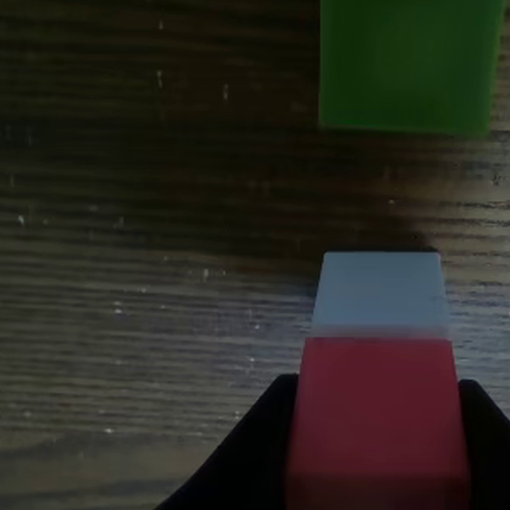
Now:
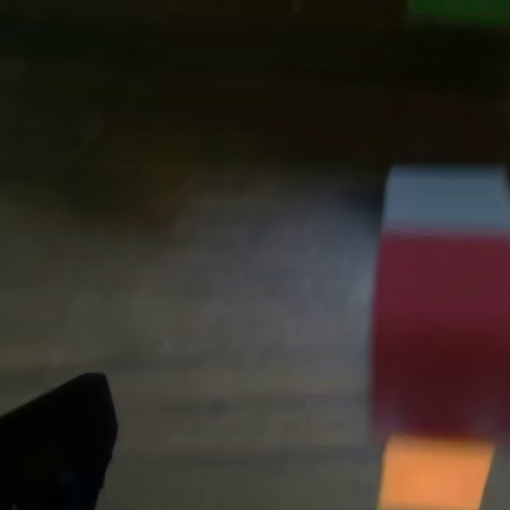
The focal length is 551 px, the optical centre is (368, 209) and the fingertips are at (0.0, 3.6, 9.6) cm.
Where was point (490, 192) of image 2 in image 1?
[425, 282]
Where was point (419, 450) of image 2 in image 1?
out of view
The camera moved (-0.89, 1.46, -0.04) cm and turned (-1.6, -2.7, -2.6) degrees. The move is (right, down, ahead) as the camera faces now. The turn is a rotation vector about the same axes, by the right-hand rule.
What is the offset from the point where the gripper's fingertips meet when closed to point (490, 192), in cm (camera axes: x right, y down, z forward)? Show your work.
Same point in image 1: (425, 282)
Lens distortion: small
With the camera's turn undone = (425, 282) rotated by (1.6, 2.7, 2.6) degrees = (448, 270)
Parallax in y = 270 - 192 = 78 px
Pixels from centre = 270 - 209 = 61 px
Depth = (focal length × move down - pixels from centre × move ahead) / parallax = (551 × 1.46 - 61 × (-0.04)) / 78 = (804.46 - (-2.44)) / 78 = 806.9 / 78 = 10.3 cm
Right of the camera = (x - centre x) × depth / focal length = (490 - 368) × 10.3 / 551 = 2.3 cm
Down from the camera = (y - centre y) × depth / focal length = (192 - 209) × 10.3 / 551 = -0.3 cm
From the fingertips = (right, down, depth) - fingertips = (2.3, -0.3, 10.3) - (0.0, 3.6, 9.6) = (2.3, -3.9, 0.7) cm
Between the fingers? no
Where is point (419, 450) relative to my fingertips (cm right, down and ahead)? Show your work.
Same point in image 1: out of view, so can't triangulate
Depth by eye ≈ 12.5 cm
Right of the camera = (x - centre x) × depth / focal length = (419 - 368) × 12.5 / 551 = 1.2 cm
Down from the camera = (y - centre y) × depth / focal length = (450 - 209) × 12.5 / 551 = 5.5 cm
From the fingertips = (right, down, depth) - fingertips = (1.2, 5.5, 12.5) - (0.0, 3.6, 9.6) = (1.2, 1.9, 2.9) cm
Between the fingers? no
